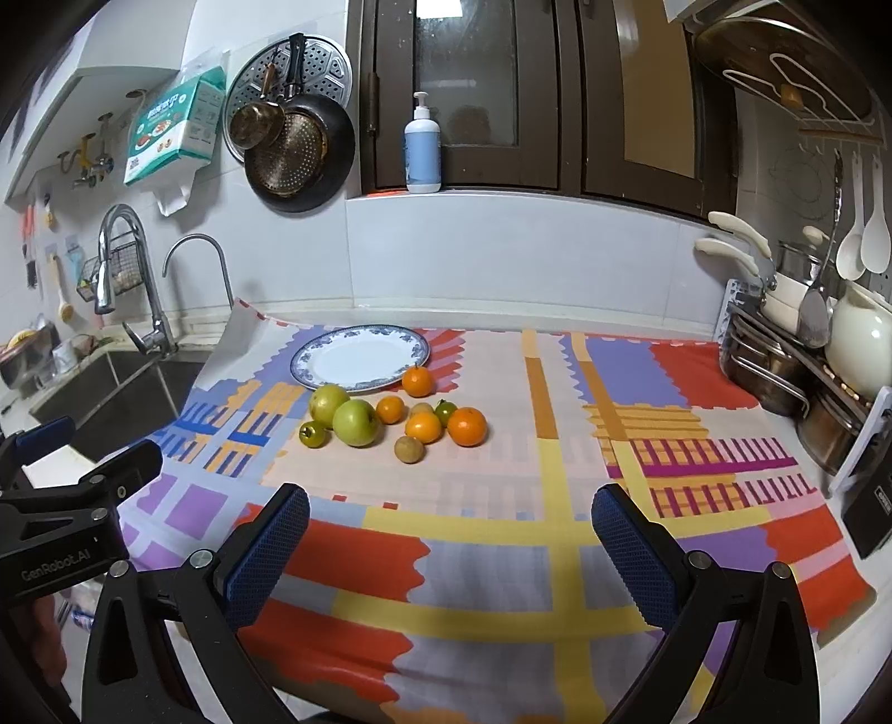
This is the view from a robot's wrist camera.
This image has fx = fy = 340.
- Euclidean distance the large orange seen at x=466, y=426 to the plate seen at x=363, y=358: 0.252 meters
- the plate seen at x=363, y=358/the large orange seen at x=466, y=426 farther from lens: the plate
- the large orange seen at x=466, y=426 aperture needed: 0.040 meters
